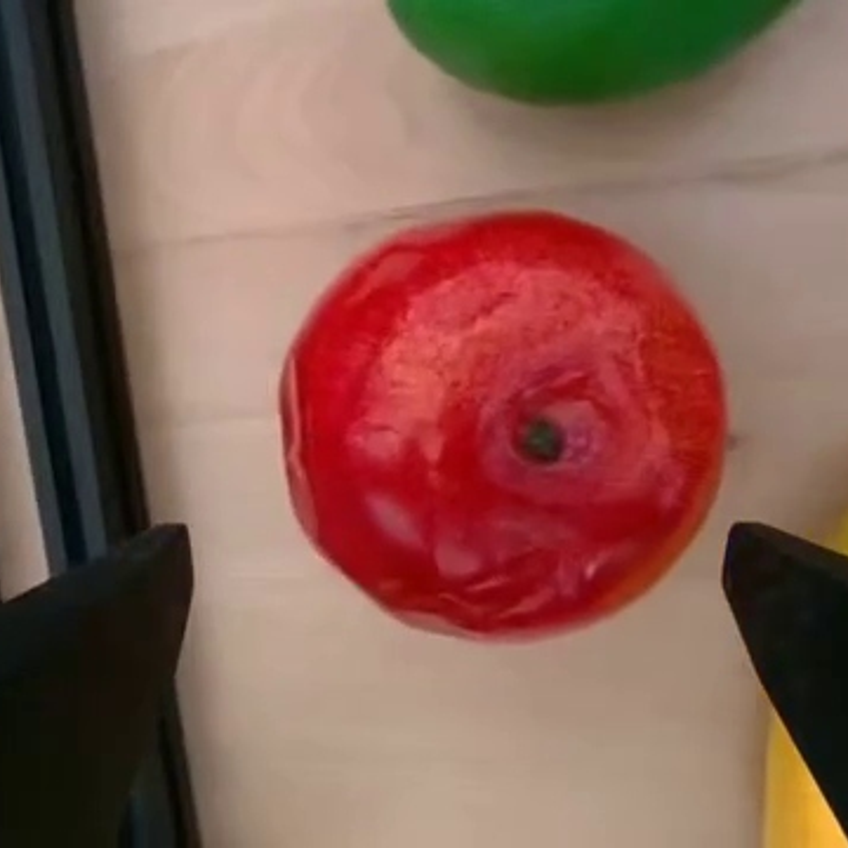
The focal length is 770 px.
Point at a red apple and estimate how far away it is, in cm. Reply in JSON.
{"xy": [502, 389], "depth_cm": 10.9}
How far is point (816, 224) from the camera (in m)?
0.16
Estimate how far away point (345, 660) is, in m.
0.20
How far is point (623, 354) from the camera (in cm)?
11.1
